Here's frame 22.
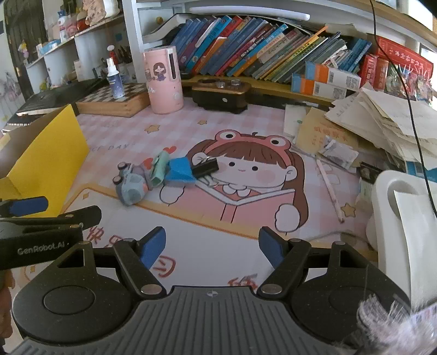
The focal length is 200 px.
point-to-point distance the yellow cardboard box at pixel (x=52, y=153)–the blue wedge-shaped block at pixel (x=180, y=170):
21.9 cm.
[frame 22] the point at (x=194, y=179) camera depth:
28.1 cm.
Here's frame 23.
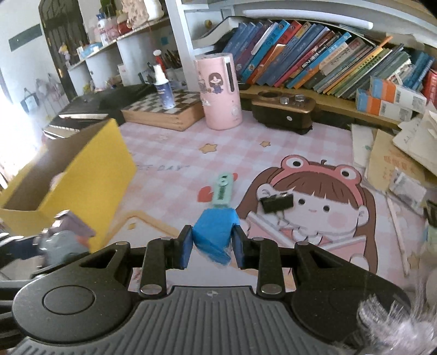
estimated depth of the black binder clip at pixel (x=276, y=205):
24.9 cm.
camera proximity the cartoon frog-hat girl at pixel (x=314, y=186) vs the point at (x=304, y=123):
The cartoon frog-hat girl at pixel (x=314, y=186).
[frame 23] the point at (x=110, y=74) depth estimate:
100.7 cm.
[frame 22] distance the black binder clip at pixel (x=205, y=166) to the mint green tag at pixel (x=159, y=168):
6.6 cm.
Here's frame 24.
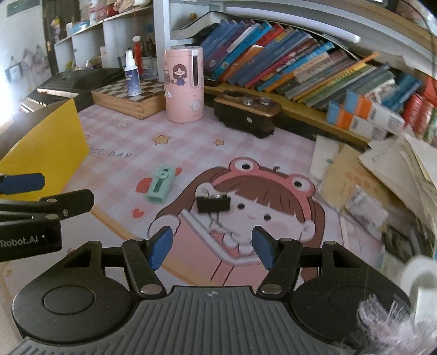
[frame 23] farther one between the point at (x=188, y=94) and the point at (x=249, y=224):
The point at (x=188, y=94).
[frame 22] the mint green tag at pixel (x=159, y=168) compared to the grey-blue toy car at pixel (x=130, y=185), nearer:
The grey-blue toy car.
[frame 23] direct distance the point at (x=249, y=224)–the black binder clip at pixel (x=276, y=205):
4.2 cm.
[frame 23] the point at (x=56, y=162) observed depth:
39.1 cm.
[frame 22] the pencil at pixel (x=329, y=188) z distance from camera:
26.2 cm.
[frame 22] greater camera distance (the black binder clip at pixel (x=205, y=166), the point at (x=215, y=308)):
The black binder clip at pixel (x=205, y=166).
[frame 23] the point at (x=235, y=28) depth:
43.1 cm.
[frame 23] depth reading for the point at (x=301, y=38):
36.1 cm.
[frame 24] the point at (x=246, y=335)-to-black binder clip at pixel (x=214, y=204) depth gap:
20.9 cm.
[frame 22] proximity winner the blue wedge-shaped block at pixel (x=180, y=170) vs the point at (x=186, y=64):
The blue wedge-shaped block at pixel (x=180, y=170).
